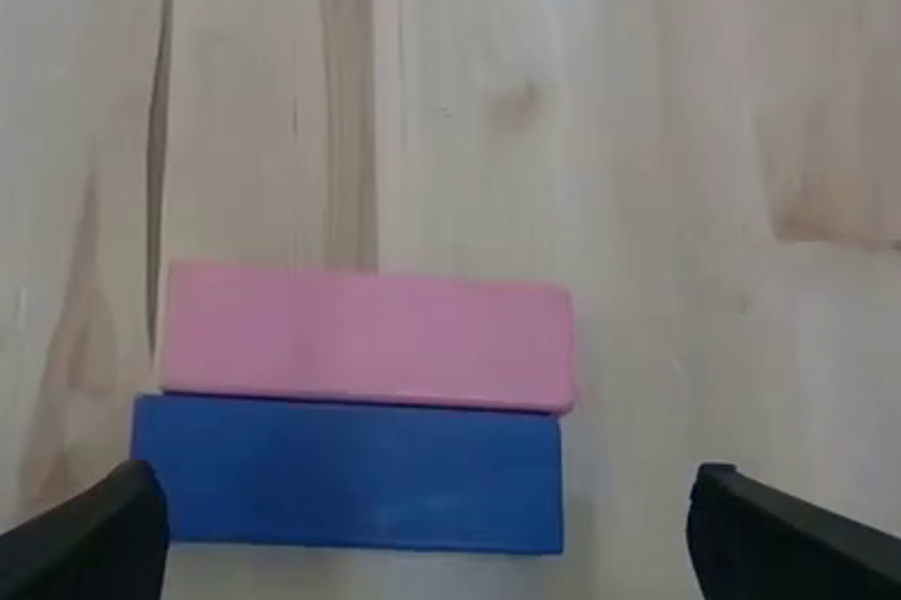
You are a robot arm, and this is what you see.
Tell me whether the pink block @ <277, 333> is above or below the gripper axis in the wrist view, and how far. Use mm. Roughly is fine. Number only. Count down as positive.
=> -17
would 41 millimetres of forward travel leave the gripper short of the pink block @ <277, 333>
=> no
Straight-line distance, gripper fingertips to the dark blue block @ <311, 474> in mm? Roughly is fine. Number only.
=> 25
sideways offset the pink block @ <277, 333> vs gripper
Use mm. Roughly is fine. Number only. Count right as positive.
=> -26
